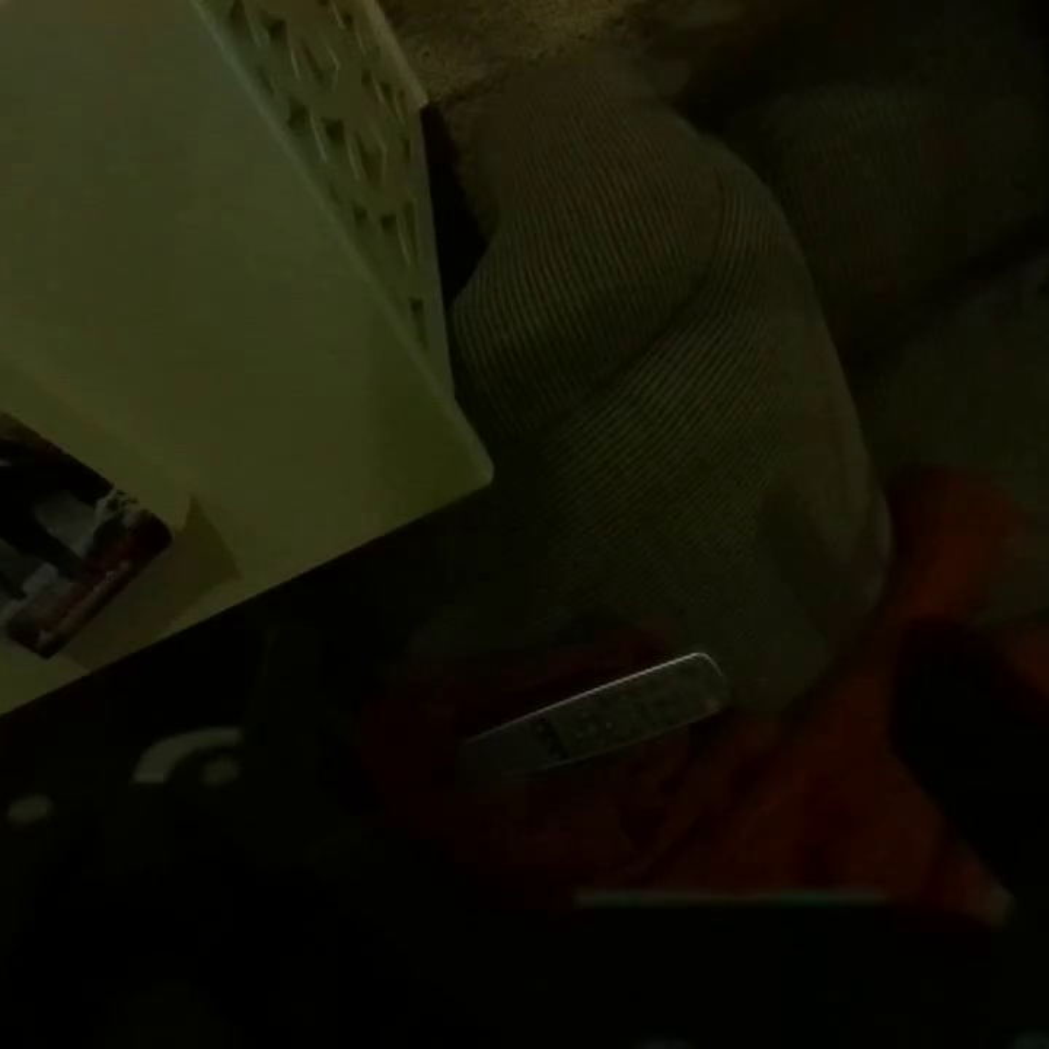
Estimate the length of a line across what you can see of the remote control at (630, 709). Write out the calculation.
Physical size ≈ 16.2 cm
Opposite edges: (466, 765), (724, 677)
Size in the image = sqrt((724 - 466)^2 + (765 - 677)^2) = 273 px
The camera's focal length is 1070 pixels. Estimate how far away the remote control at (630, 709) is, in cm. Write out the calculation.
Distance = focal length * physical size / size in the image = 1070 * 16.2 / 273 = 63.5 cm
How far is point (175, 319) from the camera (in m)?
0.432
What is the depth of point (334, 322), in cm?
43.4
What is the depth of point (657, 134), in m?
0.683
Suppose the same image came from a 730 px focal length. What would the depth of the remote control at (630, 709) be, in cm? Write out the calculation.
Distance = focal length * physical size / size in the image = 730 * 16.2 / 273 = 43.3 cm
